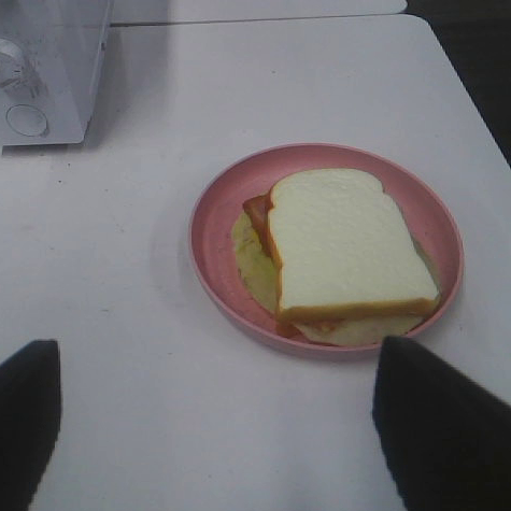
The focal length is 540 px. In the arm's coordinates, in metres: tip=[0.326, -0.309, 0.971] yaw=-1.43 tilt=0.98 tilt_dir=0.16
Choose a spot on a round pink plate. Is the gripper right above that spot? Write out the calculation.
Round pink plate: pixel (236, 187)
Where the gripper would land: below the picture
Offset right in the picture ≈ 0.017 m
Offset up in the picture ≈ 0.268 m
Picture right, in the arm's axes = (cos(yaw), sin(yaw)) = (cos(-1.43), sin(-1.43)) = (0.140, -0.990)
Picture up, in the arm's axes = (-sin(yaw), cos(yaw)) = (0.990, 0.140)
Move = offset right · picture right + offset up · picture up = 0.017 · (0.140, -0.990) + 0.268 · (0.990, 0.140) = (0.268, 0.021) m
Target = tip + move = (0.326, -0.309) + (0.268, 0.021) = (0.594, -0.288) m
Length of the move = √(0.268² + 0.021²) = 0.269 m
Lined up (within 0.02 m)? 0.269 ≥ 0.02, so no
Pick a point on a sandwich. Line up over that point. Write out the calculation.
Sandwich: pixel (341, 242)
Where the gripper would land: below the picture
Offset right in the picture ≈ 0.090 m
Offset up in the picture ≈ 0.179 m
Picture right, in the arm's axes = (cos(yaw), sin(yaw)) = (cos(-1.43), sin(-1.43)) = (0.140, -0.990)
Picture up, in the arm's axes = (-sin(yaw), cos(yaw)) = (0.990, 0.140)
Move = offset right · picture right + offset up · picture up = 0.090 · (0.140, -0.990) + 0.179 · (0.990, 0.140) = (0.190, -0.064) m
Target = tip + move = (0.326, -0.309) + (0.190, -0.064) = (0.516, -0.373) m
Length of the move = √(0.190² + (-0.064)²) = 0.200 m
Lined up to begin with (within 0.02 m)? 0.200 ≥ 0.02, so no
